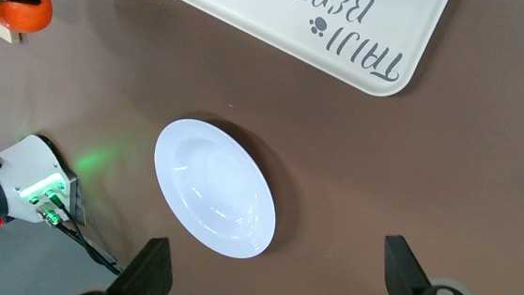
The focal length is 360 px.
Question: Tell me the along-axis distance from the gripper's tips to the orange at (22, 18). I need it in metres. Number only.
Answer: 0.282

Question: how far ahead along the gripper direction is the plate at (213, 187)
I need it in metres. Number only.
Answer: 0.366

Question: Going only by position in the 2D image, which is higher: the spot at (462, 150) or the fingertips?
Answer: the spot at (462, 150)

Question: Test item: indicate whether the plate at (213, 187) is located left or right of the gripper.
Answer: left

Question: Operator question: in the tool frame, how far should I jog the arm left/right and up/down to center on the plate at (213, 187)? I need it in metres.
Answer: 0.118 left and 0.099 down

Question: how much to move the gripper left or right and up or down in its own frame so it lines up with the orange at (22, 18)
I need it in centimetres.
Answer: 31.8 left and 13.6 up

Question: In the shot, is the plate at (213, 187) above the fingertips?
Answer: yes

